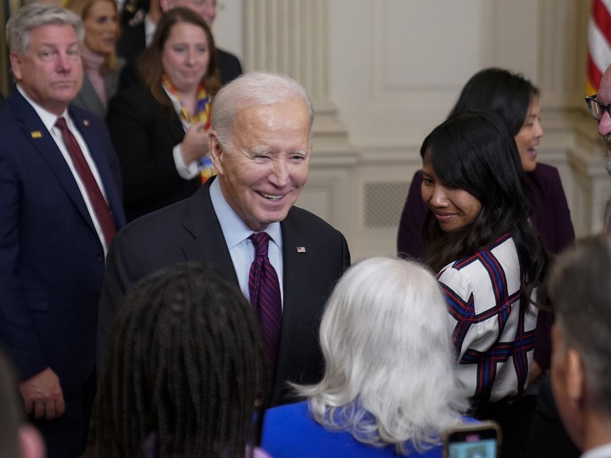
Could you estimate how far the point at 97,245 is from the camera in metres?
3.29

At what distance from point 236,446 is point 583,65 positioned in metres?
5.02

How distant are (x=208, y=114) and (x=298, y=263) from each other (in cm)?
184

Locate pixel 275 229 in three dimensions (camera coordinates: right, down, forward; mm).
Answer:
(-77, 2, 2489)

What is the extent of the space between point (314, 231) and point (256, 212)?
25cm

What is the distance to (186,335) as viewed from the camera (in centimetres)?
150

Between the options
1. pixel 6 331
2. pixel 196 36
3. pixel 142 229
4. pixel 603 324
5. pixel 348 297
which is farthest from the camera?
pixel 196 36

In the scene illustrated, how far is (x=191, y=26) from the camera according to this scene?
13.6 feet

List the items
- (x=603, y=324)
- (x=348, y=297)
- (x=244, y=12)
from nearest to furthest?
(x=603, y=324), (x=348, y=297), (x=244, y=12)

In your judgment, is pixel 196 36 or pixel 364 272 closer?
pixel 364 272

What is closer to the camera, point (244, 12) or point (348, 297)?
point (348, 297)

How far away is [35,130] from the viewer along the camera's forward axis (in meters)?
3.22

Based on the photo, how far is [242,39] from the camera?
586 centimetres

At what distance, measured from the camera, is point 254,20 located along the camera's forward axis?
5.76 meters

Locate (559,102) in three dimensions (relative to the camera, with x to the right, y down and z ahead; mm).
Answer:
(1587, -790, 6106)

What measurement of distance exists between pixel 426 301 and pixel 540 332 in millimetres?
1494

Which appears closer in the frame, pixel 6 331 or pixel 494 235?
pixel 494 235

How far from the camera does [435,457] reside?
185cm

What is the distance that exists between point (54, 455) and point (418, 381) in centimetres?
196

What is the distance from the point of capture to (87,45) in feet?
15.0

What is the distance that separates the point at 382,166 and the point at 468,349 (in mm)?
3766

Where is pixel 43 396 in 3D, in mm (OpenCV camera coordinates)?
(-847, 542, 3162)

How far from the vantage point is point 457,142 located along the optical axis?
103 inches
